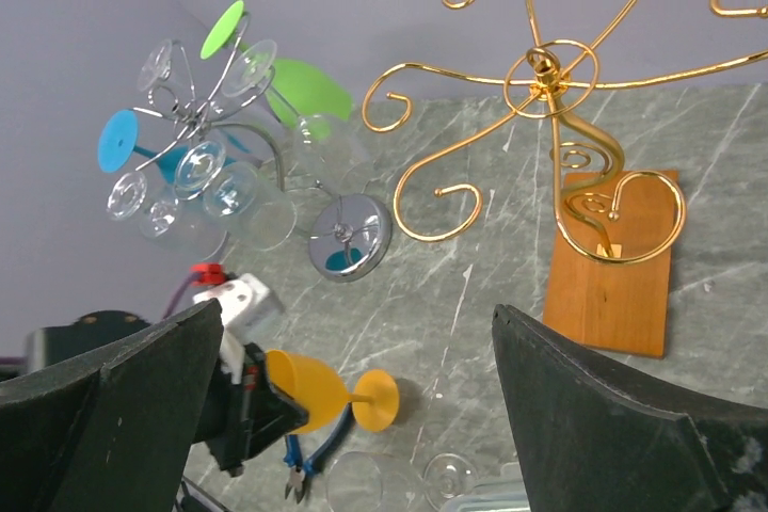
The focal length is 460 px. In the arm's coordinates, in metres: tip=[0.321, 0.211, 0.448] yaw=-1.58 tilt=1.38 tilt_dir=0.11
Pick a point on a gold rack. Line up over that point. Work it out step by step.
Gold rack: pixel (550, 82)
Going straight down, the gripper lands at: (585, 436)
Gap right in the picture: about 0.066 m (measured in the arm's xy plane; from this camera angle, the point appears left of the landing spot)
Gap up in the picture: about 0.172 m
Picture right, in the arm's axes = (cos(yaw), sin(yaw)) = (cos(-1.58), sin(-1.58)) = (-0.009, -1.000)
Picture up, in the arm's axes = (-sin(yaw), cos(yaw)) = (1.000, -0.009)
Move = gap right * picture right + gap up * picture up = 0.066 * (-0.009, -1.000) + 0.172 * (1.000, -0.009) = (0.171, -0.068) m
New position = tip + move = (0.321, 0.211) + (0.171, -0.068) = (0.492, 0.143) m
Distance to move = sqrt(0.171^2 + (-0.068)^2) = 0.184 m
Lined up to begin with (within 0.02 m)? 0.184 >= 0.02, so no
